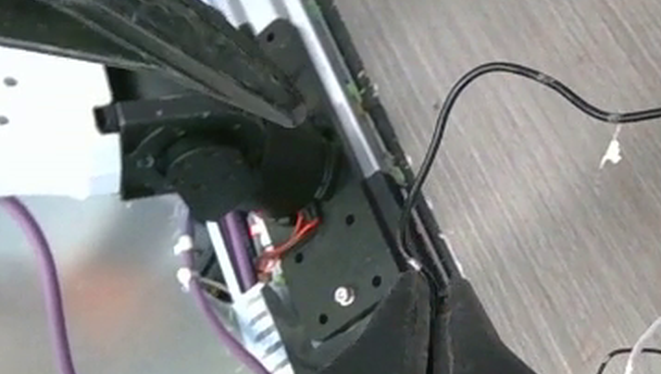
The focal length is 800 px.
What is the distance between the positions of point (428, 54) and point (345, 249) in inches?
4.71

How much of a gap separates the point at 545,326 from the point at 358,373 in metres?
0.30

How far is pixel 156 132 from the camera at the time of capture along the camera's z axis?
1.202ft

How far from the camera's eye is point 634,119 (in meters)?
0.37

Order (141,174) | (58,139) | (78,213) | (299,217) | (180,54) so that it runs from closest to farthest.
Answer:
1. (180,54)
2. (58,139)
3. (141,174)
4. (299,217)
5. (78,213)

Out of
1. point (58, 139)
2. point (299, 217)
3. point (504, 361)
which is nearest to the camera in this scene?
point (504, 361)

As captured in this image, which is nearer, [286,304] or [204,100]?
[204,100]

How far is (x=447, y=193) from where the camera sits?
16.87 inches

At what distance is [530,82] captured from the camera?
410mm

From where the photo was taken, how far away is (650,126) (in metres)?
0.36

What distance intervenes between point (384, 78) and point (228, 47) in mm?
342

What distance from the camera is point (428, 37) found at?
1.497 ft

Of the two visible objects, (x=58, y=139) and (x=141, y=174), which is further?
(x=141, y=174)

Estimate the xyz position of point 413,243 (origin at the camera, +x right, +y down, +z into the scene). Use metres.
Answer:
(0.047, 0.031, 0.436)

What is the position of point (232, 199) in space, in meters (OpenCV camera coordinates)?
(-0.047, 0.006, 0.409)

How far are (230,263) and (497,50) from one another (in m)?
0.21

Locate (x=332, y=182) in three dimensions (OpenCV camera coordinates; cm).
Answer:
(0.3, -0.3, 46.0)

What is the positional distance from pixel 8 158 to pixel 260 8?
9.17 inches

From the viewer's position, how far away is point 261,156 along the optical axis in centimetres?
40.8

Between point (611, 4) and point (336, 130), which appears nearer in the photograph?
point (611, 4)

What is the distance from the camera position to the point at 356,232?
0.45 m

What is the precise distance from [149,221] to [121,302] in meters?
0.06

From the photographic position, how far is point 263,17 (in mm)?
540
